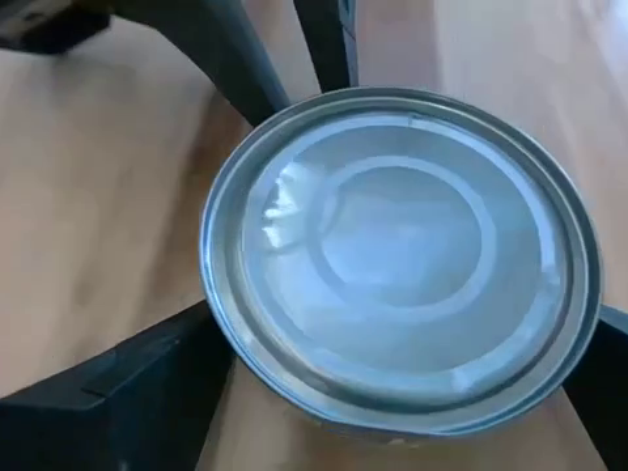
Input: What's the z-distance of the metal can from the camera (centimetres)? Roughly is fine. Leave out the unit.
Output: 8
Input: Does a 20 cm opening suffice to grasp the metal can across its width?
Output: Yes.
